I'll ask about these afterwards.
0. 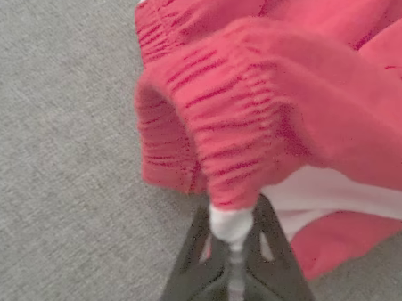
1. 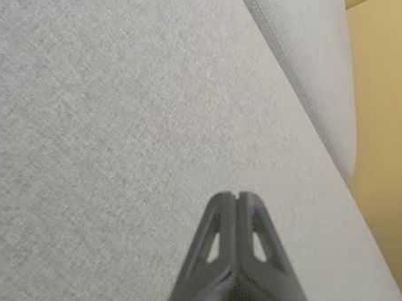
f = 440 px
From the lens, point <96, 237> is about 19.7 cm away.
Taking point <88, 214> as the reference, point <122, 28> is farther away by 5.1 cm.
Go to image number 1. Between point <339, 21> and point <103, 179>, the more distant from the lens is point <339, 21>.
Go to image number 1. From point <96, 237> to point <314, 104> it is 62.8 cm.
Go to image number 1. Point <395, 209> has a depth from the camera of 83.7 cm.
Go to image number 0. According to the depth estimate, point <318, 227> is 13.1 cm from the camera.
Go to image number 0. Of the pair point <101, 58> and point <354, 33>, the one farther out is point <101, 58>.
